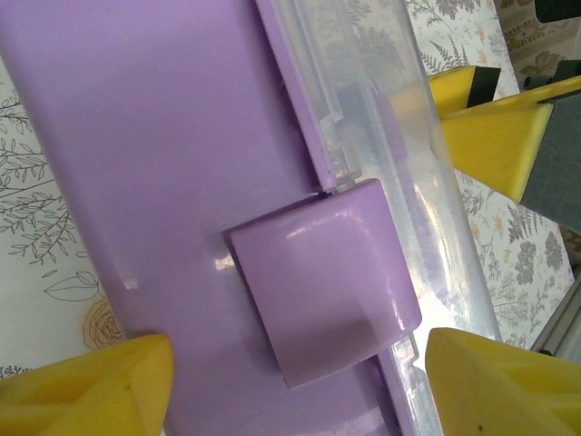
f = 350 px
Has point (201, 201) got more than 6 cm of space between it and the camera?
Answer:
yes
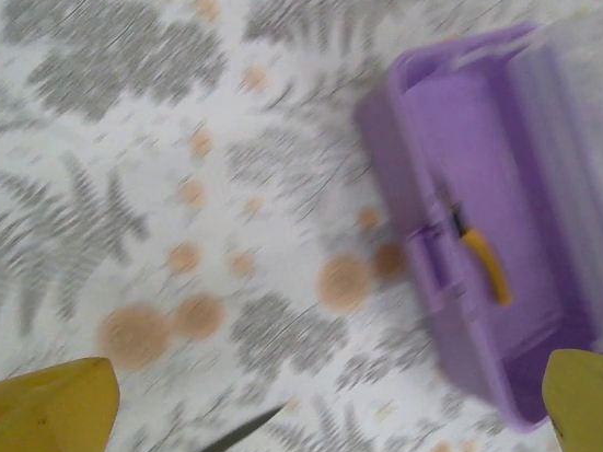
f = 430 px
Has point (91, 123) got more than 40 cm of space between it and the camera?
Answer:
no
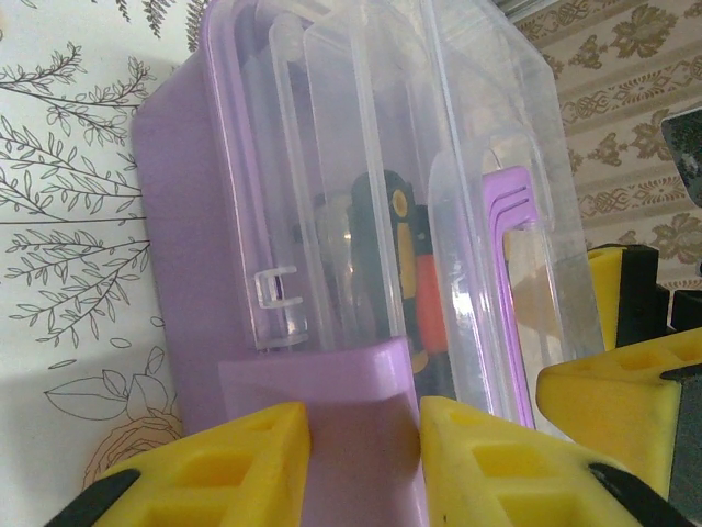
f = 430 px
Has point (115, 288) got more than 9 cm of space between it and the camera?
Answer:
yes
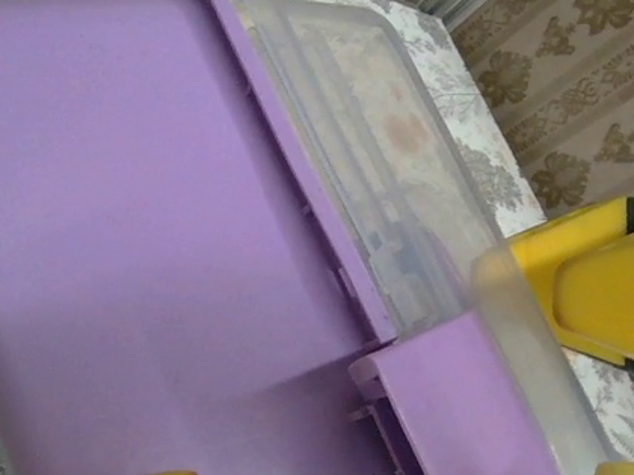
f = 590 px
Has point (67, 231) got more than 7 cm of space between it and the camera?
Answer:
yes
